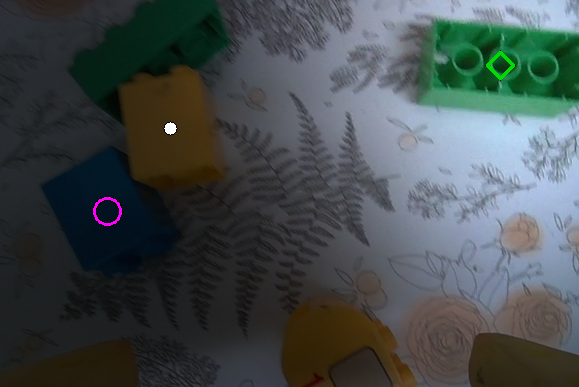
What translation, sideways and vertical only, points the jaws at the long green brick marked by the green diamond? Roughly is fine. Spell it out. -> right by nine centimetres, up by five centimetres
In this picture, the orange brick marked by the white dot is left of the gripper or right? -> left
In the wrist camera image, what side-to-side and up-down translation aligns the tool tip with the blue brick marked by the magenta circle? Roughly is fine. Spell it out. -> left by seven centimetres, up by one centimetre
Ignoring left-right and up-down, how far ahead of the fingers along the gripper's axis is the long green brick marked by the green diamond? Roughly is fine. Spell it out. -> twelve centimetres
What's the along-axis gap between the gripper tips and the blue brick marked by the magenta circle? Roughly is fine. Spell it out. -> seven centimetres
